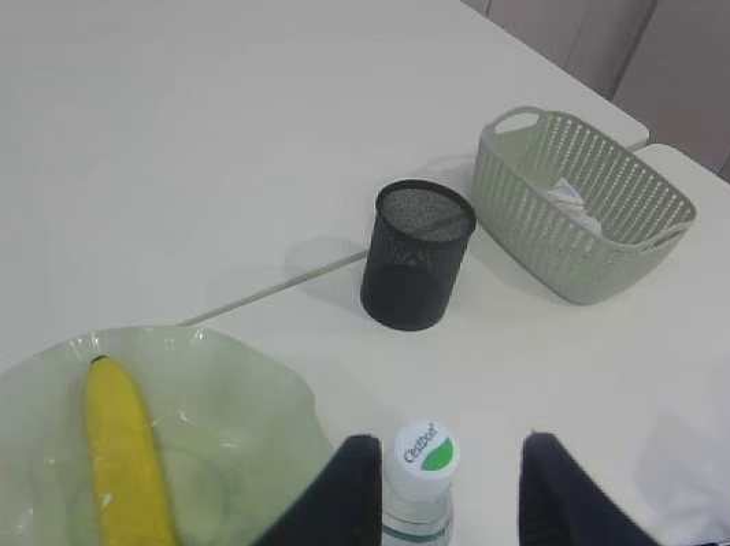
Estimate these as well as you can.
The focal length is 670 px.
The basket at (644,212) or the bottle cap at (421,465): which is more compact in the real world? The bottle cap.
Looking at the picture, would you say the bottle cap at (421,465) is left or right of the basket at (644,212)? Left.
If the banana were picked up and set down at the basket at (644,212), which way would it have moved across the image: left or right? Right.
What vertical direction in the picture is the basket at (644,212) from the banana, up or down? Up.
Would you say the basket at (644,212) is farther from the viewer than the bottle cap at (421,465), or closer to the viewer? Farther.
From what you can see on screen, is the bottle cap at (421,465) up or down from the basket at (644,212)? Down.
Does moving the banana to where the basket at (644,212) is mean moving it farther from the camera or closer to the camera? Farther.
